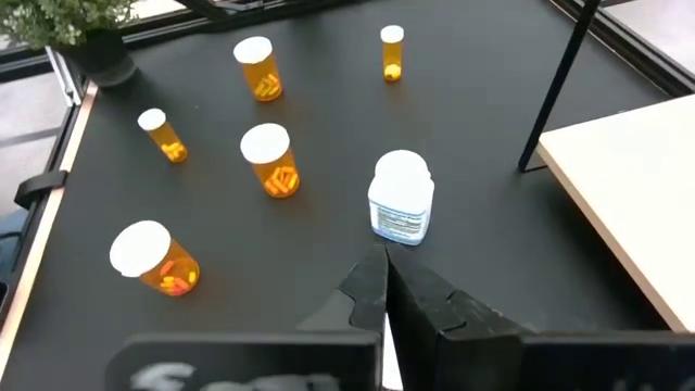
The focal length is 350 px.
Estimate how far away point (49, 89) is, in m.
0.590
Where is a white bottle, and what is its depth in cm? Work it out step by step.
Position in the image: (401, 198)
Edge pixels: (368, 191), (432, 201)
Size in pixels = sqrt((432 - 368)**2 + (201 - 191)**2) = 65 px
Actual size ~ 5.1 cm
Depth = focal length * actual size / size in pixels = 350 * 5.1 / 65 = 27.5 cm
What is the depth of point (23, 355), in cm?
30.3
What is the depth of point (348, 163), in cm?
38.6
